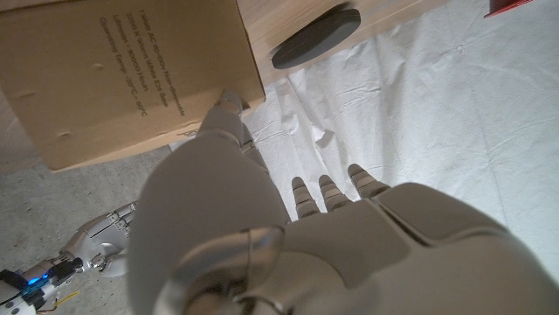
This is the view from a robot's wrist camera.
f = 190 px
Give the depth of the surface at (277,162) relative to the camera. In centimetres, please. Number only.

85.3

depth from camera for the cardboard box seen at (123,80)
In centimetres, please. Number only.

12.5

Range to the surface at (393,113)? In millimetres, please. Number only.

614

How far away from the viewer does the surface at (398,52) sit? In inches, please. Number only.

21.8

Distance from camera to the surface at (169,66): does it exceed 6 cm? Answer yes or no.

yes

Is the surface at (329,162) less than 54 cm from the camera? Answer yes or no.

no

